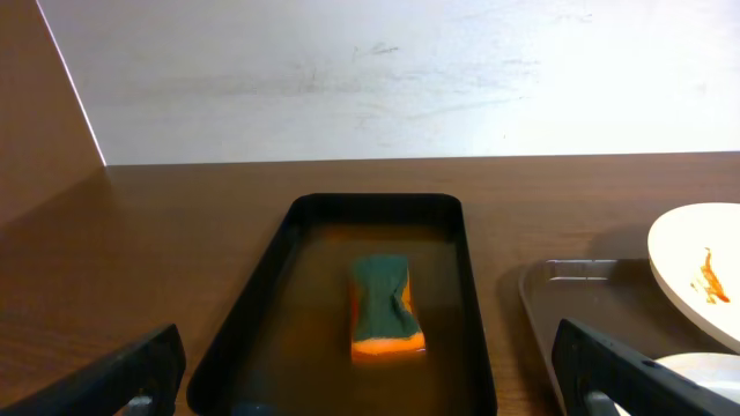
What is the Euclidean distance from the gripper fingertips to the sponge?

~19.7 cm.

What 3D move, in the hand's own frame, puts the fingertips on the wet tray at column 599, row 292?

Right: 20.3 cm, then down: 14.1 cm, then forward: 19.5 cm.

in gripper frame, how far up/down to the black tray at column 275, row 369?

Down: 16.1 cm.

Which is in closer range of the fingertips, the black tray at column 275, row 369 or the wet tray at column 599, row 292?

The black tray.

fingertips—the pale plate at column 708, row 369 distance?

~27.7 cm.

